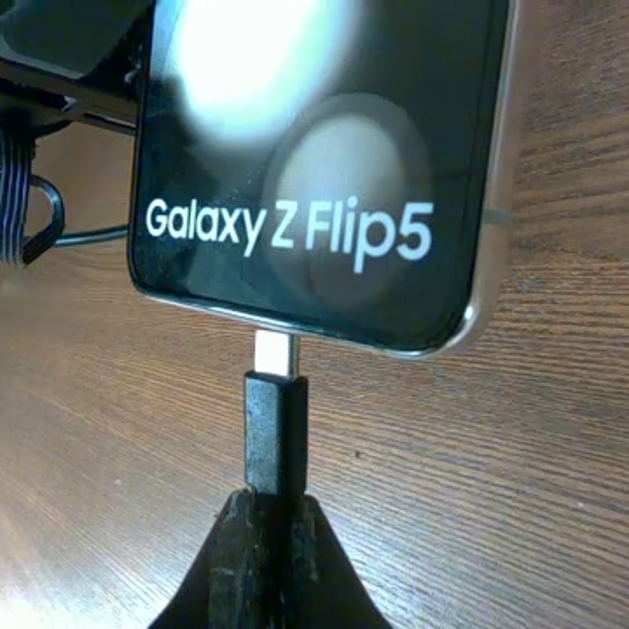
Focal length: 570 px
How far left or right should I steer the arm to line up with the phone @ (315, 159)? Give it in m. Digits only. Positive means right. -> 0.005
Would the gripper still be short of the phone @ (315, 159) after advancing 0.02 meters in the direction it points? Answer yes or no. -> no
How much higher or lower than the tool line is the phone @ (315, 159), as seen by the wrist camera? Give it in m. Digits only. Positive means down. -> -0.058
